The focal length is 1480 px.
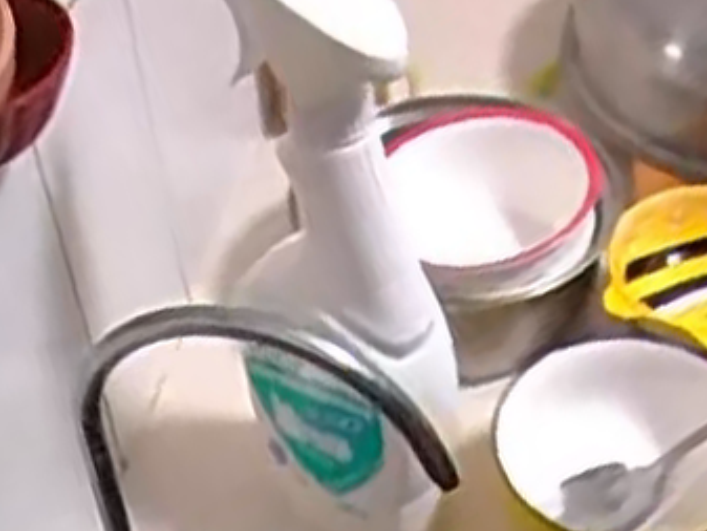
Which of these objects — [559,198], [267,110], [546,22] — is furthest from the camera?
[546,22]

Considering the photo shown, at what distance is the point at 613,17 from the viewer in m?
0.929

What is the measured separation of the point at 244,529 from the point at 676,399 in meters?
0.217

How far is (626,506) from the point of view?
647mm

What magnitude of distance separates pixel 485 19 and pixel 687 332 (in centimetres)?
49.2

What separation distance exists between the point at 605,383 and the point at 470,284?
0.079 m

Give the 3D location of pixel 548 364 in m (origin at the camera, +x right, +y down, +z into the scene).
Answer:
(0.089, 0.045, 0.679)

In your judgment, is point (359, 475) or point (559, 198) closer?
point (359, 475)

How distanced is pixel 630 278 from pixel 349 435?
8.00 inches

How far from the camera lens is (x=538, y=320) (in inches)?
29.48

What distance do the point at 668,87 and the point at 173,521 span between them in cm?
40.2

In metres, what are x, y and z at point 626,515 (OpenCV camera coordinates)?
(0.118, 0.108, 0.645)

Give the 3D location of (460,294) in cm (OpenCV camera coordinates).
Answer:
(5.2, 1.4, 71.4)

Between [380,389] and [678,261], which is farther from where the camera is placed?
[678,261]

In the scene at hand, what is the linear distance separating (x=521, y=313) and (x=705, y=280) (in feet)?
0.324

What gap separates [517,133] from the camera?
79.7cm

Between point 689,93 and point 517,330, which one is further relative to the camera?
point 689,93

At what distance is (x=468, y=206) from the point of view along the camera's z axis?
2.683 ft

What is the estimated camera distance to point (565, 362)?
0.682 m

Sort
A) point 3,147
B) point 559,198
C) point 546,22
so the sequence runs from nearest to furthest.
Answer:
1. point 3,147
2. point 559,198
3. point 546,22

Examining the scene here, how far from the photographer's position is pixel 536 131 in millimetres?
792

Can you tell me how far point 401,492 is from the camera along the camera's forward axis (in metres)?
0.646

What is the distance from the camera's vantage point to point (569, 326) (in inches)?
30.07
